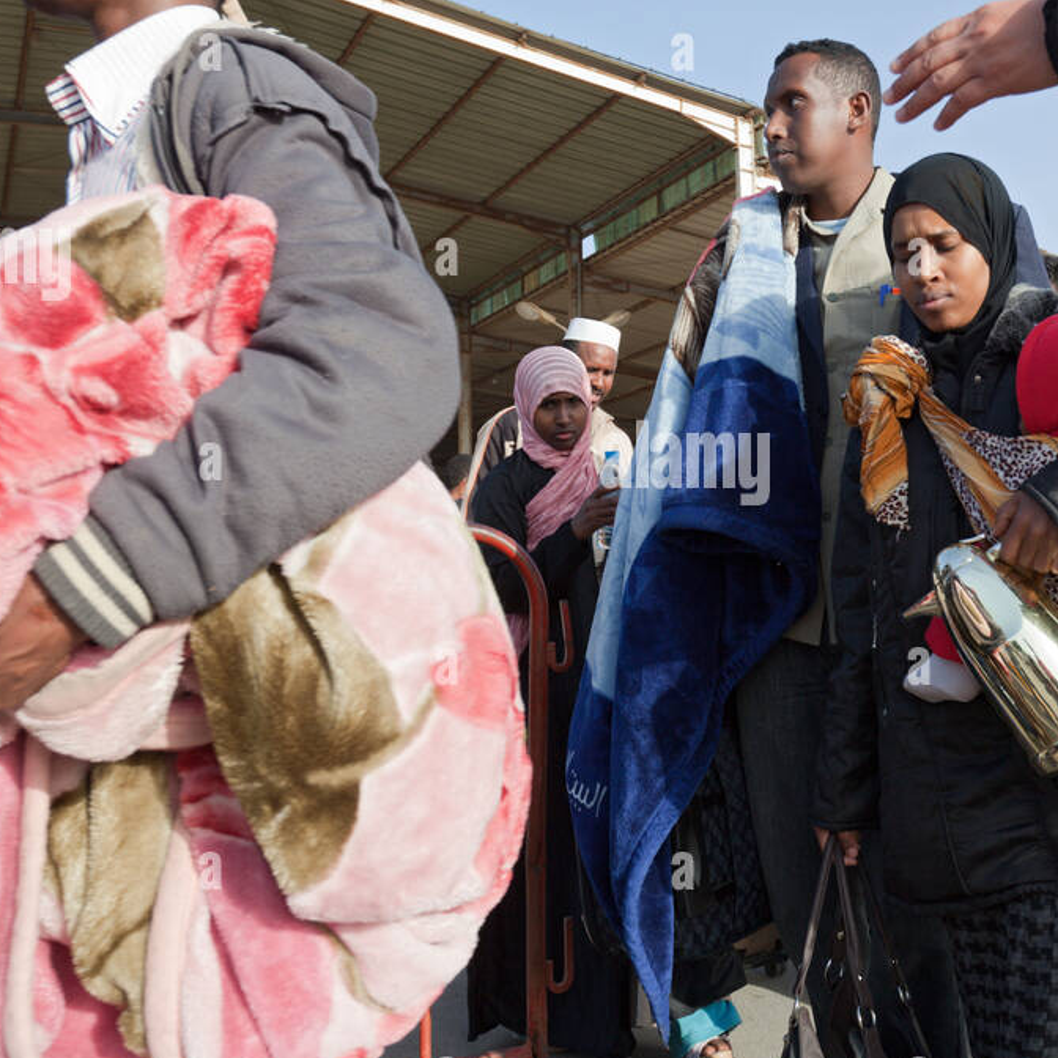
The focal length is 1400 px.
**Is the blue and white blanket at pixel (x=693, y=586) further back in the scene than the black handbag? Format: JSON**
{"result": true}

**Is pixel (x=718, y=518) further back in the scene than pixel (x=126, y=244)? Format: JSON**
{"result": true}

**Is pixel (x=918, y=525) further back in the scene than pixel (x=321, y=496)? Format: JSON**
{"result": true}

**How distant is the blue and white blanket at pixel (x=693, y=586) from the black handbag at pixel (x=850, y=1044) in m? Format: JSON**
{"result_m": 0.72}

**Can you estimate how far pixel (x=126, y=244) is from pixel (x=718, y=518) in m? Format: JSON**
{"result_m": 1.14}

